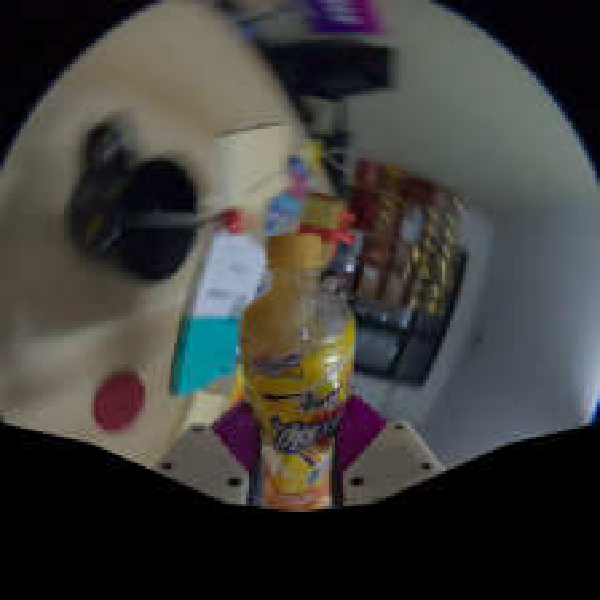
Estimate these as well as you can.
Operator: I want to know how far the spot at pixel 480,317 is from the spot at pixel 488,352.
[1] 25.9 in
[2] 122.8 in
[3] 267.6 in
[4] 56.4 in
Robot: 1
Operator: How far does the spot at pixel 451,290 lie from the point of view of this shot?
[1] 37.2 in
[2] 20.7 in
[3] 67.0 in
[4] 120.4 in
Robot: 4
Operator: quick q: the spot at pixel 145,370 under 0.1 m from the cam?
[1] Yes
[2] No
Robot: 2
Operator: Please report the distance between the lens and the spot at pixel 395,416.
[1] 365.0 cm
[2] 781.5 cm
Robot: 1
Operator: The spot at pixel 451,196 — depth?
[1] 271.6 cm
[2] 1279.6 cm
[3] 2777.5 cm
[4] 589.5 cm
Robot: 1
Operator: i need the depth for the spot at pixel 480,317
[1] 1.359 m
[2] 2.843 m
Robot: 2
